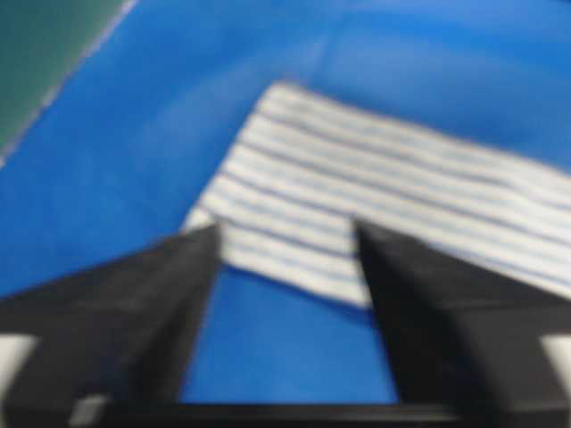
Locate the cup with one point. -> cup not found
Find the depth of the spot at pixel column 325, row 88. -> ~38.2cm
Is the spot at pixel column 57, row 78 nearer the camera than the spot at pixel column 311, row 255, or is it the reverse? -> the spot at pixel column 311, row 255
